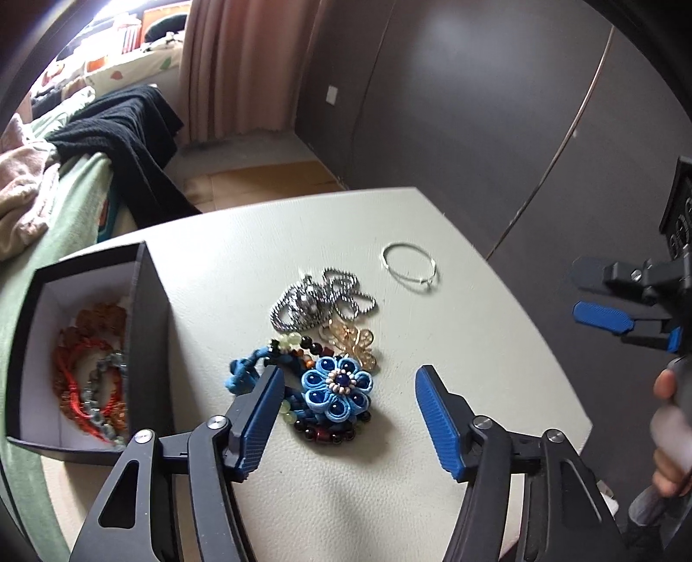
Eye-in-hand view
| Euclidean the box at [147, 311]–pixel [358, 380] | 12.1 centimeters. |
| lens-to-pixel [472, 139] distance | 52.5 centimeters. |
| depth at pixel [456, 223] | 66.0 centimeters. |
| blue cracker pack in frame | No. |
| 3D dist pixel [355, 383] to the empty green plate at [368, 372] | No empty green plate in view. |
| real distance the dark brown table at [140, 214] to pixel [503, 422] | No dark brown table in view. |
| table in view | Yes. |
